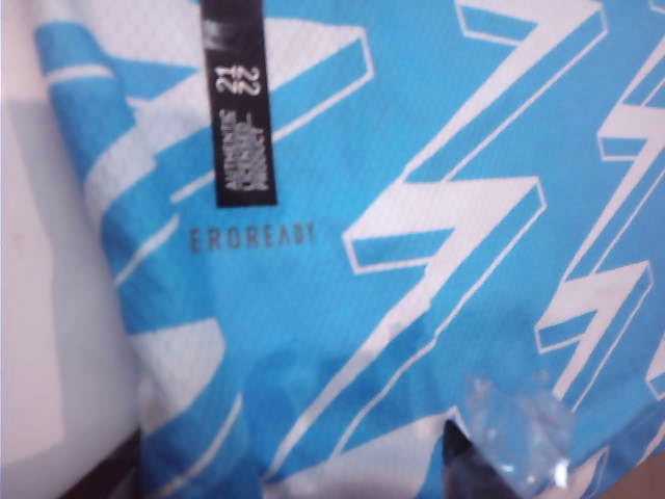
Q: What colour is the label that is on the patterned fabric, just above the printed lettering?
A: Black
Q: Tell me the distance from the viewpoint to pixel (306,157). (in cm) Number only.
A: 12.4
Q: closest to cam between pixel (77,316) and the patterned cloth seen at (415,209)?
A: pixel (77,316)
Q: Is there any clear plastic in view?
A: Yes, near the bottom.
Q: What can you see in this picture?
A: A blurry close-up of blue fabric with a white lightning-bolt pattern, a black label, some printed lettering and a bit of clear plastic.
